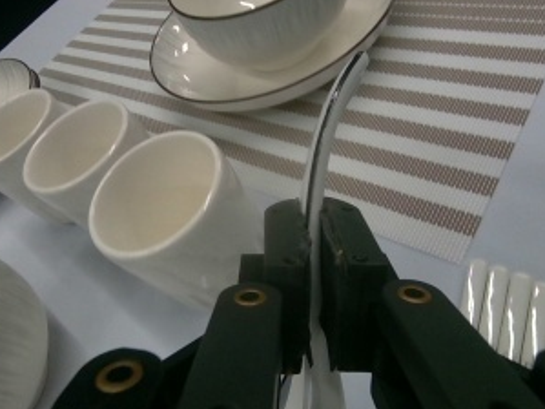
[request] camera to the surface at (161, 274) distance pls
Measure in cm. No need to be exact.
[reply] 16cm
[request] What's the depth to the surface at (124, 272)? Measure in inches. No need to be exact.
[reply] 9in
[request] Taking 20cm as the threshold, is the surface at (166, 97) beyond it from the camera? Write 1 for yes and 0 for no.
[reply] 1
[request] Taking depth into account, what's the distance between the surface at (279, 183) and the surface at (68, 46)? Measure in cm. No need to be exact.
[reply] 35cm
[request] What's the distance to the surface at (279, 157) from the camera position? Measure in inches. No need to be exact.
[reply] 9in
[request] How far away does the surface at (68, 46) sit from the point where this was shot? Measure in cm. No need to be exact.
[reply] 43cm
